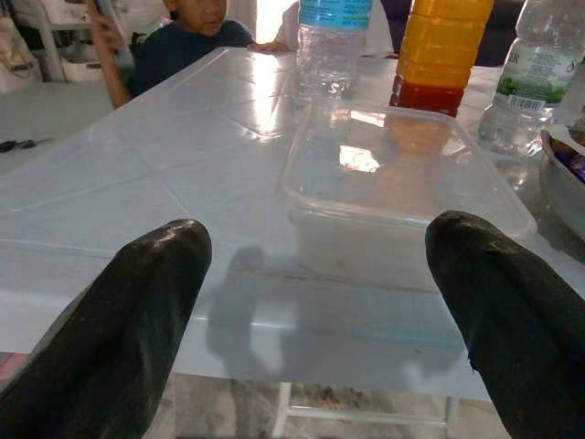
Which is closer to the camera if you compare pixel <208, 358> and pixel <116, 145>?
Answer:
pixel <208, 358>
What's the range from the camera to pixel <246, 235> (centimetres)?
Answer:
21.1
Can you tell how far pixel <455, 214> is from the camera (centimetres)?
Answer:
9.9
